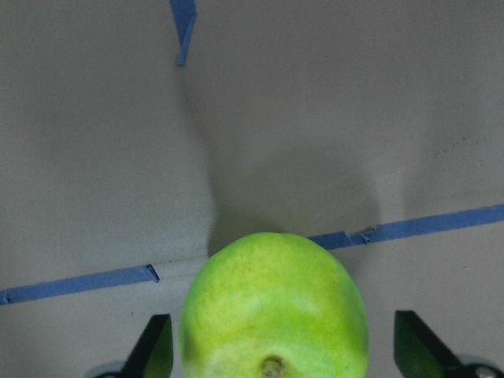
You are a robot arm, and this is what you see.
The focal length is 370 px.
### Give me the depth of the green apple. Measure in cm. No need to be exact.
about 13 cm

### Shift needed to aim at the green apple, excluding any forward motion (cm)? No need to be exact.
0 cm left and 2 cm up

